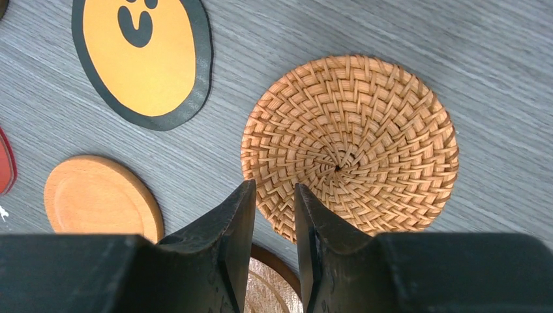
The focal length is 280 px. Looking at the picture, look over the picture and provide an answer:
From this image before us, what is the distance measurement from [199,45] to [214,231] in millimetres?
104

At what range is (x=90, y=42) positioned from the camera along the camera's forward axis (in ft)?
0.513

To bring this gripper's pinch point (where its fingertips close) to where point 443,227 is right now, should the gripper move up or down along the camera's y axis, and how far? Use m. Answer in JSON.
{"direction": "down", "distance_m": 0.020}

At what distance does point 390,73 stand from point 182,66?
0.344 feet

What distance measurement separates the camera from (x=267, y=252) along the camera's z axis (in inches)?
6.88

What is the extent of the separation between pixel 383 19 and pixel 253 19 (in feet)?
0.198

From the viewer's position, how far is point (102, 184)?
0.596 feet

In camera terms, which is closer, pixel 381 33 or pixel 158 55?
pixel 381 33

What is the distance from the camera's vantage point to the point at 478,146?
0.132m

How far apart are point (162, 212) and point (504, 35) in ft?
0.671

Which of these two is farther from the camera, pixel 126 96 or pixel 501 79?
pixel 126 96

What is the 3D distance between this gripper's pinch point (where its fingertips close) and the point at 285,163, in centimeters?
1.5

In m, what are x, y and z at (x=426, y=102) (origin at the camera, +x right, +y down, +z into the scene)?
(0.067, -0.025, 0.126)

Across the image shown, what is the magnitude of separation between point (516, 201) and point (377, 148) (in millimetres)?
72

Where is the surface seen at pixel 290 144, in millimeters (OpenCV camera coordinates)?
(6, -7, 147)

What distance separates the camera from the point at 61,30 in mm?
161

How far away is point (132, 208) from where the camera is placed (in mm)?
182

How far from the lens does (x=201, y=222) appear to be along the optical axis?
0.296ft

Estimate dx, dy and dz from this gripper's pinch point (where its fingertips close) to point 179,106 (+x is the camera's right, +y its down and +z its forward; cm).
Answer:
(-5.3, -4.6, 0.9)

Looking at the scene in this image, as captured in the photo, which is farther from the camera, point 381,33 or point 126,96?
point 126,96

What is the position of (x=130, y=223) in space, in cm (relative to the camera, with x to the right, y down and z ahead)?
(-9.9, 4.4, 18.7)

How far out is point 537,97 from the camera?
0.121 metres

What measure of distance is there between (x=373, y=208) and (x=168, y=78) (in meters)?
0.130

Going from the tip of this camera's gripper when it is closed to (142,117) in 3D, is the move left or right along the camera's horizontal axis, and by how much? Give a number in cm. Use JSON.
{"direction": "left", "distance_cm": 7.7}

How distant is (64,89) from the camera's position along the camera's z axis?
0.172 meters
